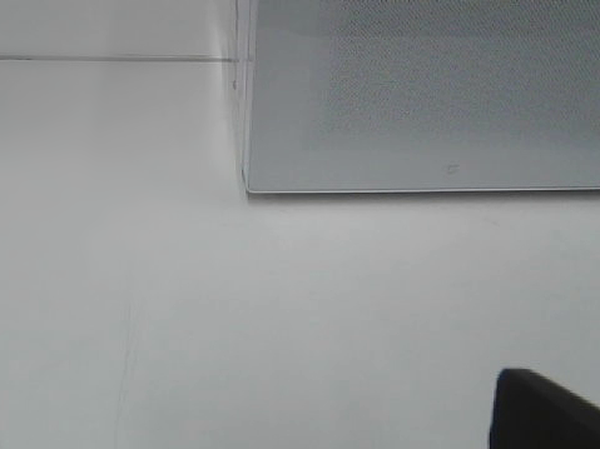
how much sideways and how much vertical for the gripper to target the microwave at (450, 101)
right 6 in / up 1 in
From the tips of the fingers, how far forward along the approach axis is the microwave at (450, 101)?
16 in
